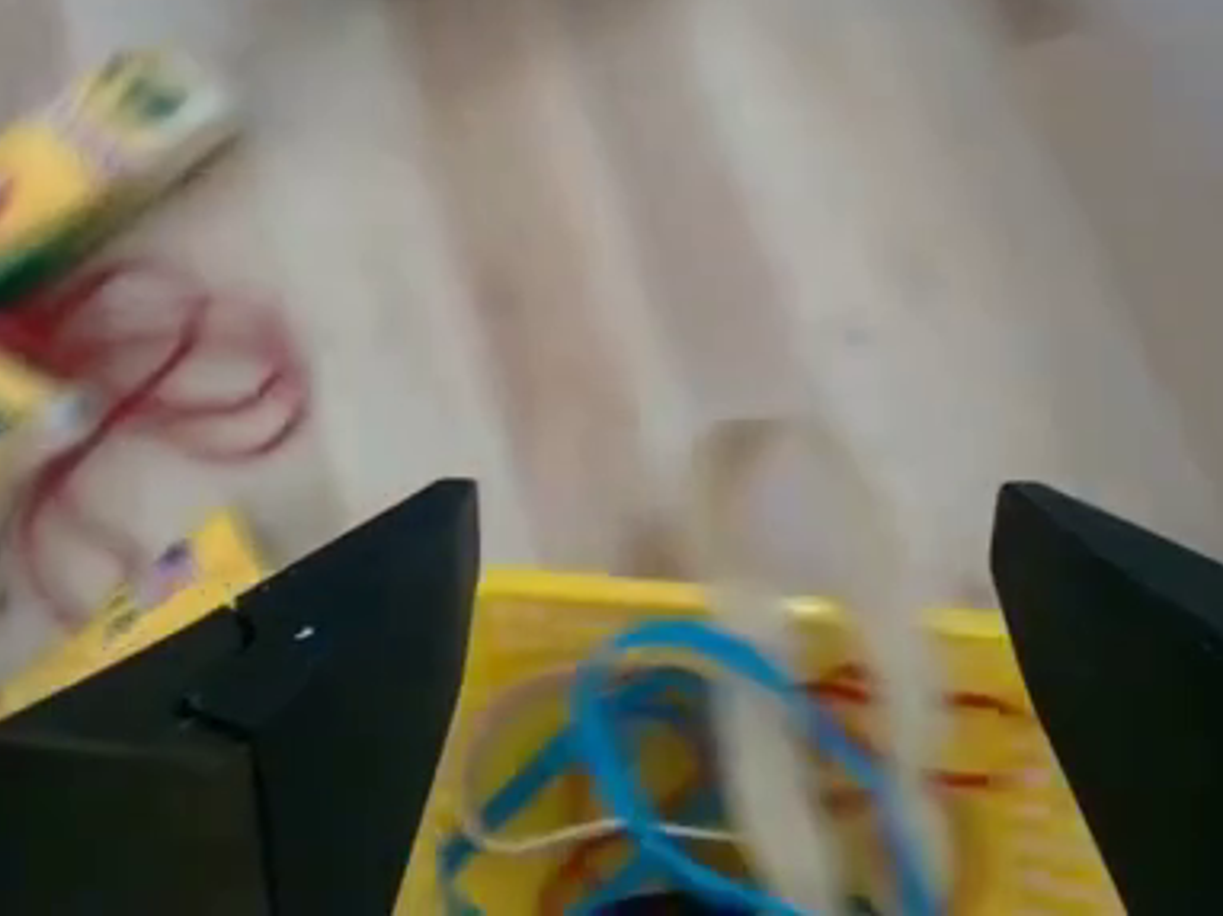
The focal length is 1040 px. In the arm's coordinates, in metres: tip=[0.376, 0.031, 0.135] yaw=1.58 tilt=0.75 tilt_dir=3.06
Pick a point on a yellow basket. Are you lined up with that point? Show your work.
Yellow basket: pixel (552, 613)
Where the gripper would land, going straight down: (660, 624)
Gap right in the picture ≈ -0.020 m
Gap up in the picture ≈ 0.003 m
Picture right, in the arm's axes = (cos(yaw), sin(yaw)) = (cos(1.58), sin(1.58)) = (-0.009, 1.000)
Picture up, in the arm's axes = (-sin(yaw), cos(yaw)) = (-1.000, -0.009)
Move = gap right * picture right + gap up * picture up = -0.020 * (-0.009, 1.000) + 0.003 * (-1.000, -0.009) = (-0.003, -0.020) m
Target = tip + move = (0.376, 0.031) + (-0.003, -0.020) = (0.373, 0.011) m
Length of the move = sqrt((-0.003)^2 + (-0.020)^2) = 0.02022 m
Lined up (within 0.02 m)? 0.02022 >= 0.02, so no
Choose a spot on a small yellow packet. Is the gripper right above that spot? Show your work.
Small yellow packet: pixel (203, 574)
Where the gripper would land, going straight down: (660, 624)
Gap right in the picture ≈ -0.095 m
Gap up in the picture ≈ 0.013 m
Picture right, in the arm's axes = (cos(yaw), sin(yaw)) = (cos(1.58), sin(1.58)) = (-0.009, 1.000)
Picture up, in the arm's axes = (-sin(yaw), cos(yaw)) = (-1.000, -0.009)
Move = gap right * picture right + gap up * picture up = -0.095 * (-0.009, 1.000) + 0.013 * (-1.000, -0.009) = (-0.012, -0.095) m
Target = tip + move = (0.376, 0.031) + (-0.012, -0.095) = (0.364, -0.064) m
Length of the move = sqrt((-0.012)^2 + (-0.095)^2) = 0.096 m
Lined up (within 0.02 m)? 0.096 >= 0.02, so no
